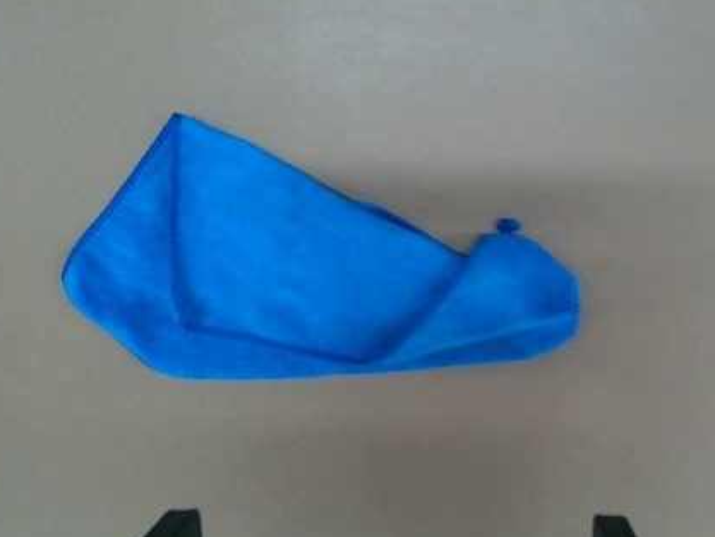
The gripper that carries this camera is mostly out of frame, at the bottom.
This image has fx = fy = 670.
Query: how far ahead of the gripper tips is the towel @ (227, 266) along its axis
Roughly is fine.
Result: around 27 cm
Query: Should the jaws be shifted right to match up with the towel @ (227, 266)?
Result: nope
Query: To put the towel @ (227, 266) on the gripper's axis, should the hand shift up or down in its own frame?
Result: up
